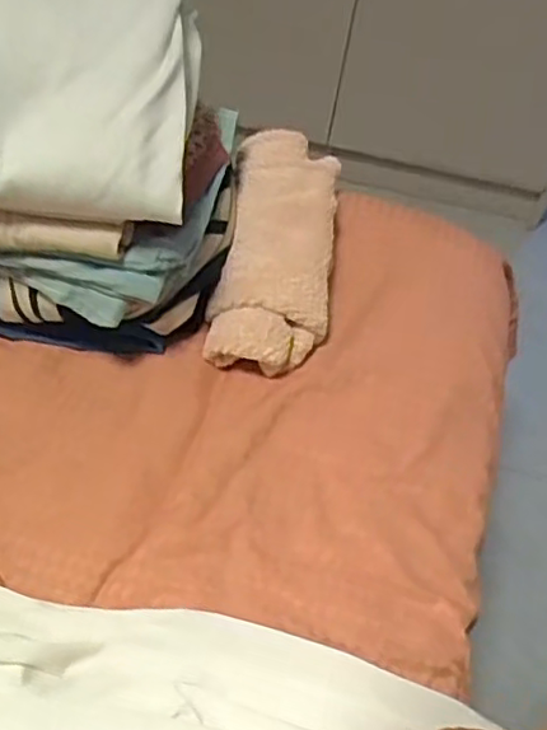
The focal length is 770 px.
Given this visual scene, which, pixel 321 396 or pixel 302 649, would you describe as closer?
pixel 302 649

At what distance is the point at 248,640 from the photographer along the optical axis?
20.96 inches

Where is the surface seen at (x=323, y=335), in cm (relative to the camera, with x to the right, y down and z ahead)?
(4.4, -2.5, 68.8)

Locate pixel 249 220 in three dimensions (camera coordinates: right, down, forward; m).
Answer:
(-0.022, -0.130, 0.717)

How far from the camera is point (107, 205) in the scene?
0.57 meters

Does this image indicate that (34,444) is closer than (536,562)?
Yes

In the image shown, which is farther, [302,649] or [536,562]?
[536,562]

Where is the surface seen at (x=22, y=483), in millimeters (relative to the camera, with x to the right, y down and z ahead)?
(-208, 98, 618)

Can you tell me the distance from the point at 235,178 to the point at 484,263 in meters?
0.28

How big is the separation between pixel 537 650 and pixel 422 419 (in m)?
0.65

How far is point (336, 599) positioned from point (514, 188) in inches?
49.66

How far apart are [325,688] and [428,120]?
1192 millimetres

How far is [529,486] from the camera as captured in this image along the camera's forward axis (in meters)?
1.28

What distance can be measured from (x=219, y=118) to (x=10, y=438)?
13.40 inches

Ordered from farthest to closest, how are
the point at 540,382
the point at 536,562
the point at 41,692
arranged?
the point at 540,382, the point at 536,562, the point at 41,692

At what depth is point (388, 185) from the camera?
1732 mm

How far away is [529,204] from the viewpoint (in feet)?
5.49

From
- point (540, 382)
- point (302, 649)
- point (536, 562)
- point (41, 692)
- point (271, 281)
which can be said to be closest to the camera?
point (41, 692)

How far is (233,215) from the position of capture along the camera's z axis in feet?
2.35

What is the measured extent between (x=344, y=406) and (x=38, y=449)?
0.27 m

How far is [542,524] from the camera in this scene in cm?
124.2

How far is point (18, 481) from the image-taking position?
61.8 centimetres

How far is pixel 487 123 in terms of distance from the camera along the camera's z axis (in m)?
1.46
